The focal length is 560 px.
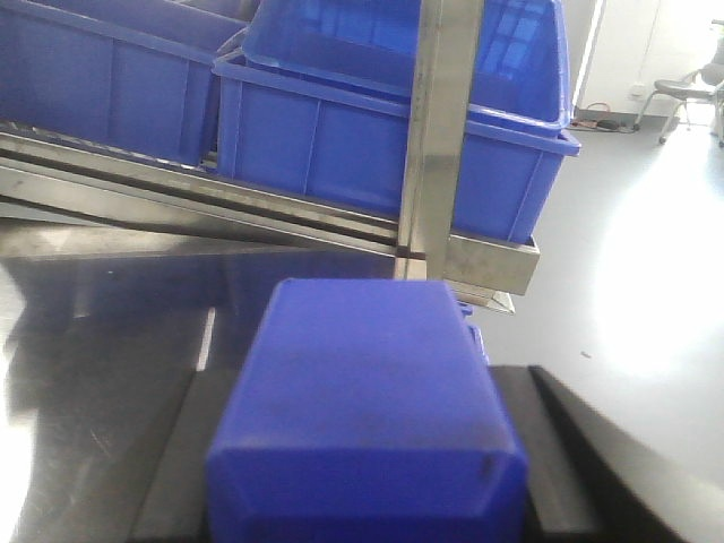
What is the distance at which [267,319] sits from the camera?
0.341 feet

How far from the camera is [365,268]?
67.2 cm

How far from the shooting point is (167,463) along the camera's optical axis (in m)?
0.082

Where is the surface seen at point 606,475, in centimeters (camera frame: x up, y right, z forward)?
(-2.9, 3.2, 7.4)

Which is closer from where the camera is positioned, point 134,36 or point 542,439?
point 542,439

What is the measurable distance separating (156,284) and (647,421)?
1.490 m

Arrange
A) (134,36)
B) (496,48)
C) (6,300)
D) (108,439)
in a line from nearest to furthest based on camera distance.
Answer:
(108,439) < (6,300) < (134,36) < (496,48)

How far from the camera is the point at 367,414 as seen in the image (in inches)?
2.97

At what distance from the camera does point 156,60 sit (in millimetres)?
753

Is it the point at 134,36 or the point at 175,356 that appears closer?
the point at 175,356

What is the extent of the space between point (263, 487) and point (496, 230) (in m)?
0.719

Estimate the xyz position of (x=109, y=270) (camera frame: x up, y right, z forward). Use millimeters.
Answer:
(-20, -281, 625)

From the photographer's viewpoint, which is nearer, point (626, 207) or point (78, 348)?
point (78, 348)

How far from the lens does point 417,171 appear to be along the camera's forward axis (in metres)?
0.664

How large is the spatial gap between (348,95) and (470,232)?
0.243m

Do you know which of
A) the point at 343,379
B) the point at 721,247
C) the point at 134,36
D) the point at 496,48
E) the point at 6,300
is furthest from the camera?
the point at 721,247

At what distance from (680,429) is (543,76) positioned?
1.219 meters

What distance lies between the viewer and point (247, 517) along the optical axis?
0.227ft

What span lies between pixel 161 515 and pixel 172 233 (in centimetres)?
69.9

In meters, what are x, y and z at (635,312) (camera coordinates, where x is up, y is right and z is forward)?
(-0.226, 1.031, 2.127)

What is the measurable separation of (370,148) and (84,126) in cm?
40.7

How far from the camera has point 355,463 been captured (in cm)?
7.0

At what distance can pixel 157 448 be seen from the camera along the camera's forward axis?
0.282 feet
